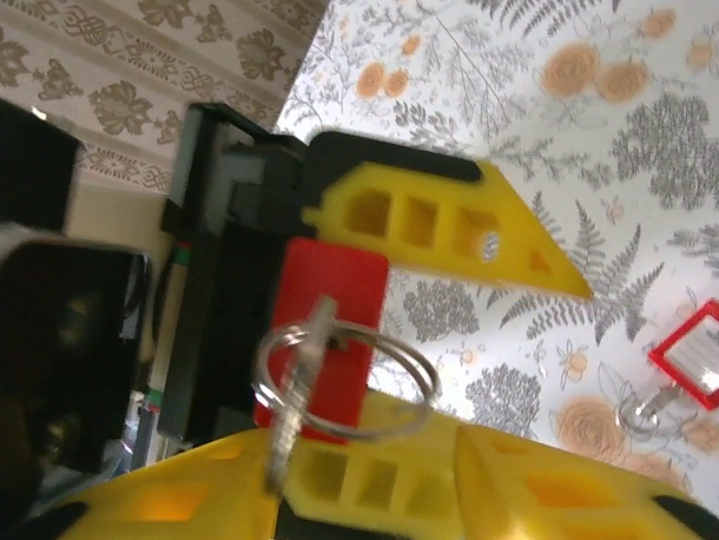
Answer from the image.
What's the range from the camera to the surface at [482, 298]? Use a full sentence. Seen from the camera, the surface at [482, 298] lies at a depth of 35.0 cm.
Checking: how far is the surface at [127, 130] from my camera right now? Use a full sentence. The distance from the camera to the surface at [127, 130] is 58.6 cm.
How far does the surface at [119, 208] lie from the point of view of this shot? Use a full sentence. The camera sees the surface at [119, 208] at a depth of 10.1 cm.
